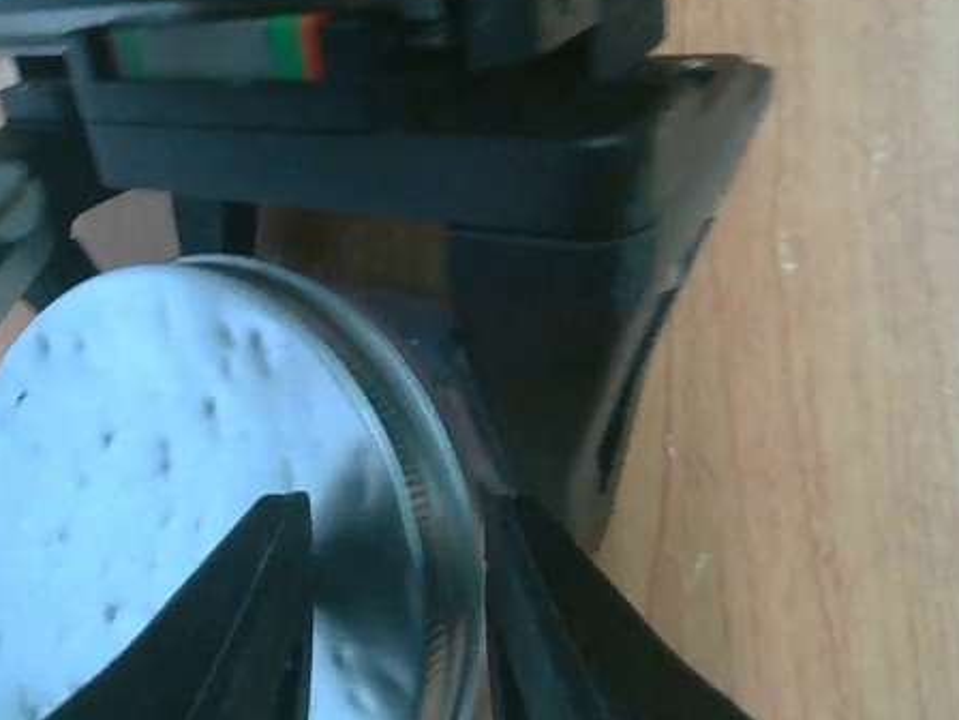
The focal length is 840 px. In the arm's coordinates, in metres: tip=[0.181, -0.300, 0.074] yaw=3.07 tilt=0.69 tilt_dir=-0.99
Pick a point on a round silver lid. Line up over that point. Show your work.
Round silver lid: pixel (174, 393)
Spot straight below the gripper: (402, 548)
Error right in the picture ≈ -0.033 m
Error up in the picture ≈ 0.017 m
Picture right, in the arm's axes = (cos(yaw), sin(yaw)) = (cos(3.07), sin(3.07)) = (-0.997, 0.072)
Picture up, in the arm's axes = (-sin(yaw), cos(yaw)) = (-0.072, -0.997)
Move = error right × picture right + error up × picture up = -0.033 × (-0.997, 0.072) + 0.017 × (-0.072, -0.997) = (0.032, -0.019) m
New position = tip + move = (0.181, -0.300) + (0.032, -0.019) = (0.213, -0.319) m
Length of the move = √(0.032² + (-0.019)²) = 0.037 m
Already lined up (within 0.02 m)? 0.037 ≥ 0.02, so no
